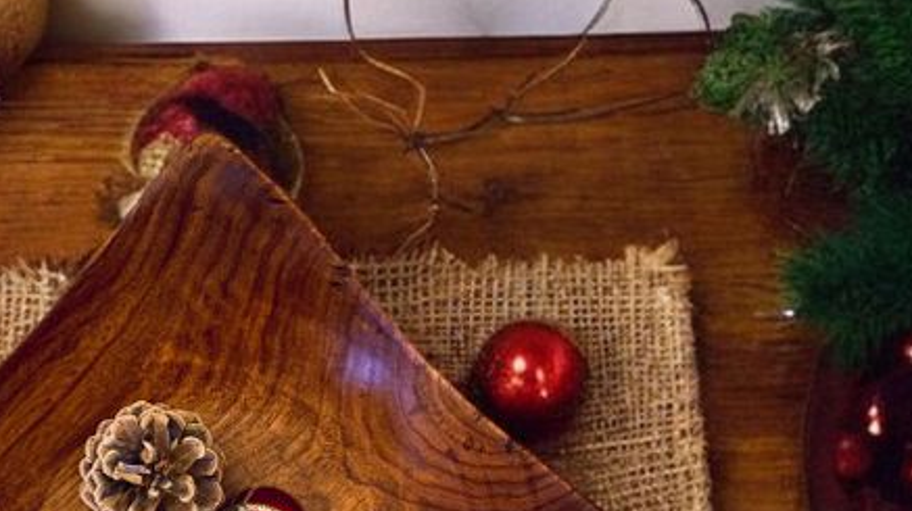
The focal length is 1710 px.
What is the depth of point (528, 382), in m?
0.858
